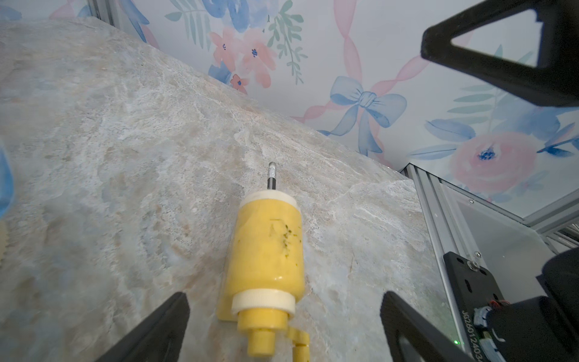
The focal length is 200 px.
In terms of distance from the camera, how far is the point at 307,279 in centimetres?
20.1

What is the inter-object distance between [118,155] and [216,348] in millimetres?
203

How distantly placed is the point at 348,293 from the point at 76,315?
214 mm

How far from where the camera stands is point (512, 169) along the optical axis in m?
0.39

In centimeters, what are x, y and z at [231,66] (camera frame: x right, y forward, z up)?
(-11.3, 42.6, 23.2)

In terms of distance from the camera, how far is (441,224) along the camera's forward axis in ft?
1.09

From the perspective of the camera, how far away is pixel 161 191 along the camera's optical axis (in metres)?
0.21

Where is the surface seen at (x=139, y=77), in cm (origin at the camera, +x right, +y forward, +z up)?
(-23.0, 31.9, 15.7)

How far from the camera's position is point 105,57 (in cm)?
32.5

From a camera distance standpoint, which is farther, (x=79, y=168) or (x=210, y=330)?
(x=79, y=168)

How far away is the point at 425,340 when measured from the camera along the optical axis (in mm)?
64

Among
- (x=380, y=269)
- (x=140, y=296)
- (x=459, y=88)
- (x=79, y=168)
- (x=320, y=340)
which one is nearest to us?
(x=140, y=296)

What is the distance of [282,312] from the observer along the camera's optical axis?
105 mm

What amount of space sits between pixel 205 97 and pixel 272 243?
1.021ft

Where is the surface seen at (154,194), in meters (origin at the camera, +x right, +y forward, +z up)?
(-0.131, 0.203, -0.010)

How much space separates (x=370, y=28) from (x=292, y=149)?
217 mm

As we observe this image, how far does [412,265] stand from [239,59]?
44.8 cm

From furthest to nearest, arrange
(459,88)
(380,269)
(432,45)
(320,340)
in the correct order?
(459,88)
(380,269)
(320,340)
(432,45)

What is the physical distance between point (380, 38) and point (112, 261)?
43.1cm

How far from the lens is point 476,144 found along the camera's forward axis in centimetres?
37.6

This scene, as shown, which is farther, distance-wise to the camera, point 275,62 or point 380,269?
point 275,62

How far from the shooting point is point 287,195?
0.477ft

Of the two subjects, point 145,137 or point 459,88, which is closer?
point 145,137
